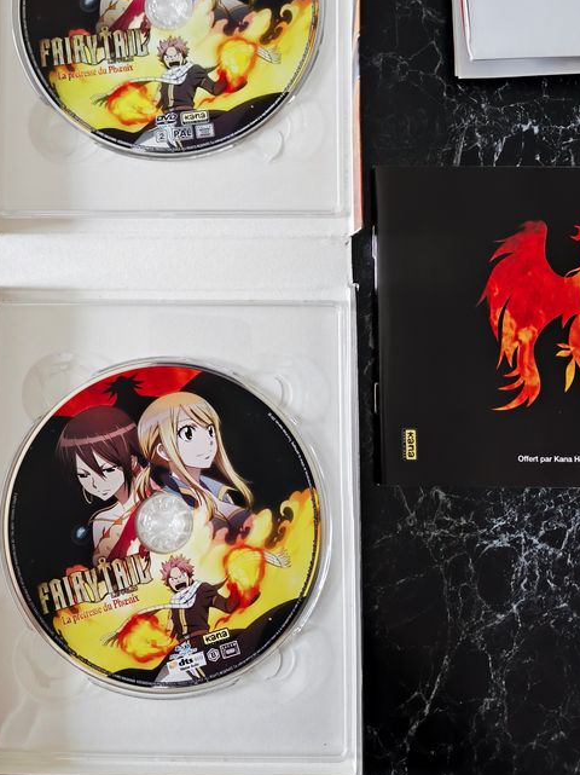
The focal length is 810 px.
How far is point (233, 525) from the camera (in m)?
0.31
